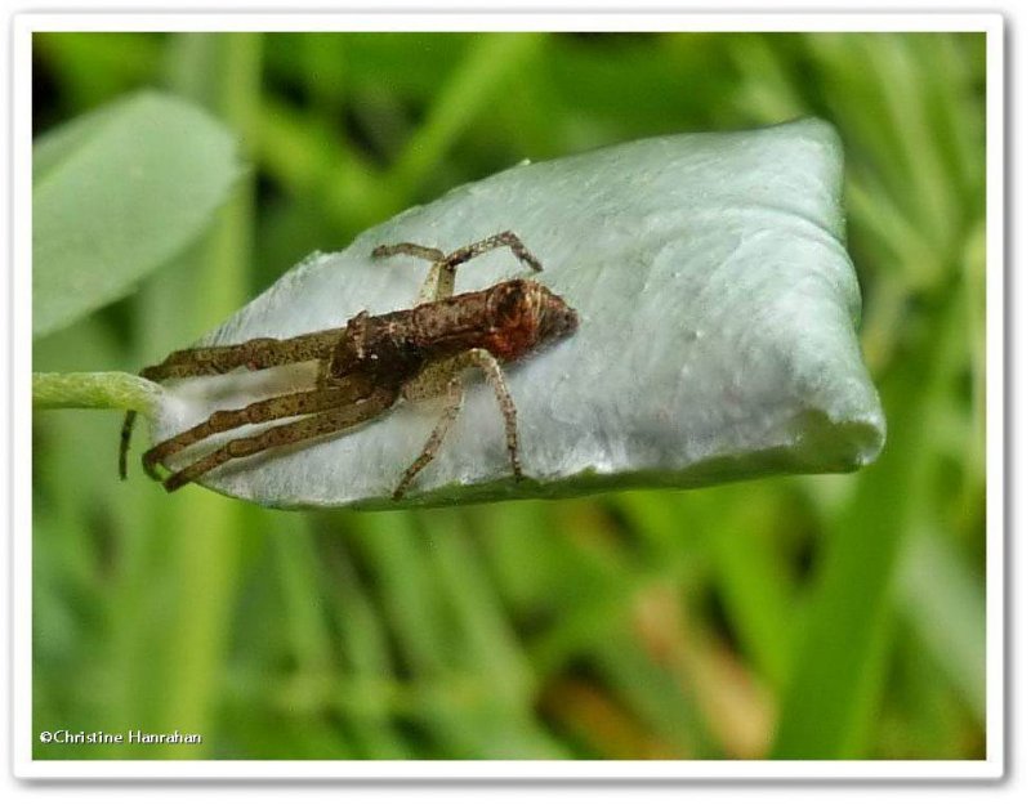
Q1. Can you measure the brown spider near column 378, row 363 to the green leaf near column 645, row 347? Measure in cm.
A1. My estimate is 1.1 centimetres.

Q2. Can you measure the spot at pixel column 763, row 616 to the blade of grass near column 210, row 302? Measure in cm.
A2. My estimate is 3.2 centimetres.

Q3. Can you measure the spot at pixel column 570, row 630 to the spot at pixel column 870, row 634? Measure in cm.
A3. My estimate is 2.2 centimetres.

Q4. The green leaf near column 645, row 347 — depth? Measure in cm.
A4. The green leaf near column 645, row 347 sits about 4.9 centimetres away.

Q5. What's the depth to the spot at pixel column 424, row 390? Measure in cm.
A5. The spot at pixel column 424, row 390 sits about 5.7 centimetres away.

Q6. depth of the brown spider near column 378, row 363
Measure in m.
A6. 0.057 metres from the camera.

